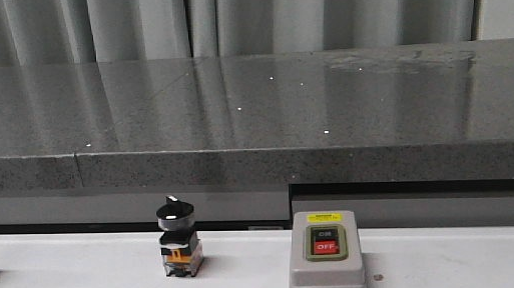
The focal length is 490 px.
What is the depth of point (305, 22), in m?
1.057
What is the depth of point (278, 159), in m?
0.493
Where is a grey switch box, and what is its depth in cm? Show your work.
Location: (326, 263)
Edges: (290, 265), (363, 265)
Size in the image = 363 - 290 = 73 px
Real size ≈ 5.6 cm
Distance = focal length * real size / size in the image = 490 * 5.6 / 73 = 37.6 cm
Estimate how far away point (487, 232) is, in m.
0.501
